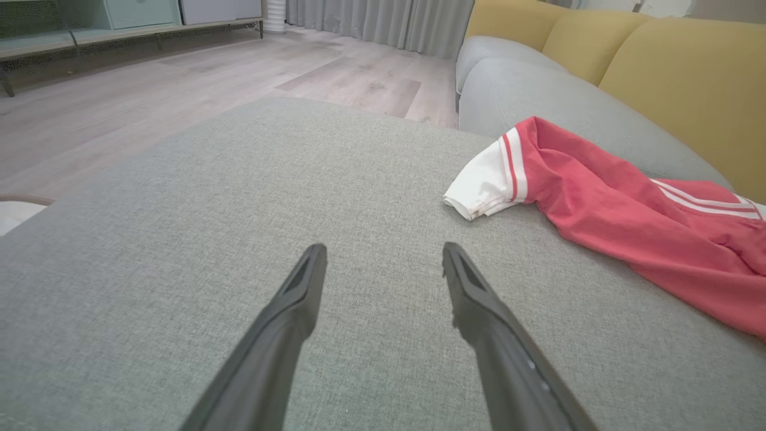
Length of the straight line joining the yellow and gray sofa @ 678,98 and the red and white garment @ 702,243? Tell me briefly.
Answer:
Approximately 40.7 inches.
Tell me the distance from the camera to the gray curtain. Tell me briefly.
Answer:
It's about 123.7 inches away.
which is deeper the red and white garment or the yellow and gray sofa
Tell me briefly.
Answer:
I think the yellow and gray sofa.
